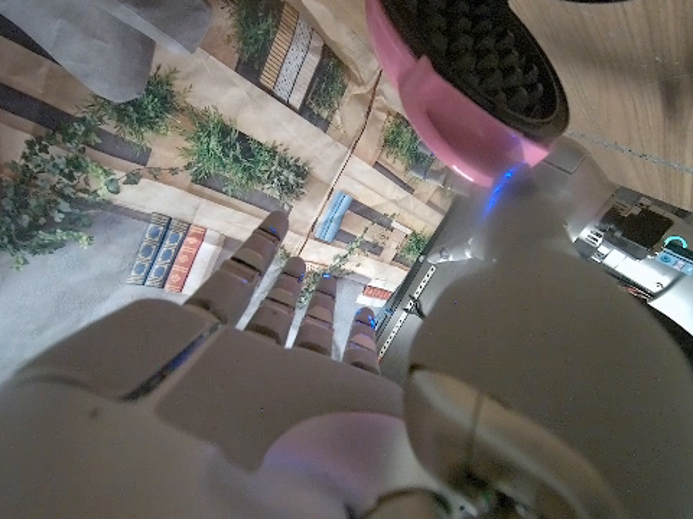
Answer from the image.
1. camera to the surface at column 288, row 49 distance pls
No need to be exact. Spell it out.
Fifty-five centimetres
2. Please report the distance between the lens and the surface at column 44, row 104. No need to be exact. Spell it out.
Forty-three centimetres
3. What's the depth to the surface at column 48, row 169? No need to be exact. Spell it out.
Forty-five centimetres
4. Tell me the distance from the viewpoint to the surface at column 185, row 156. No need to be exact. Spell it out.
Fifty-four centimetres
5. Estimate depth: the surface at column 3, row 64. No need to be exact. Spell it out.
Forty centimetres
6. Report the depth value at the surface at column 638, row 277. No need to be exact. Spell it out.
Twenty-seven centimetres
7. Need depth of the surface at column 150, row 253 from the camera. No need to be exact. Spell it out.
Fifty-eight centimetres
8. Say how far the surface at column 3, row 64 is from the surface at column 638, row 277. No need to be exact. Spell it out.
Seventy-three centimetres
